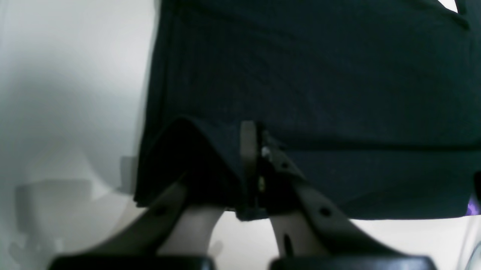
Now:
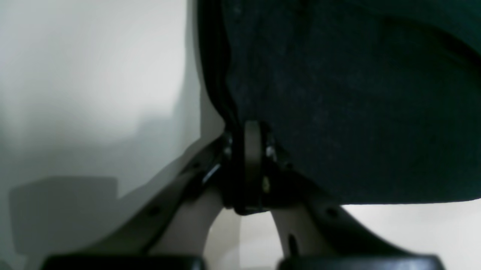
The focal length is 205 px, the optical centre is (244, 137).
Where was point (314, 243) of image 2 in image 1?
on the gripper
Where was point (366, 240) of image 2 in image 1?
on the gripper
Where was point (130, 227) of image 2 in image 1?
on the gripper
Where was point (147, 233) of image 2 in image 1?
on the gripper
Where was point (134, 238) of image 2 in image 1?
on the gripper
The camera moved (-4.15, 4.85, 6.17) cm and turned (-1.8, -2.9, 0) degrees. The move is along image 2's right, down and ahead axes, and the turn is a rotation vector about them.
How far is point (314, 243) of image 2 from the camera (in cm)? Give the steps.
Same point in image 1: it moves with the camera, so can't triangulate
Estimated depth: about 5.9 cm
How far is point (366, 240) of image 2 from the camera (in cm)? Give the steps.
Same point in image 1: it moves with the camera, so can't triangulate
Estimated depth: about 5.3 cm
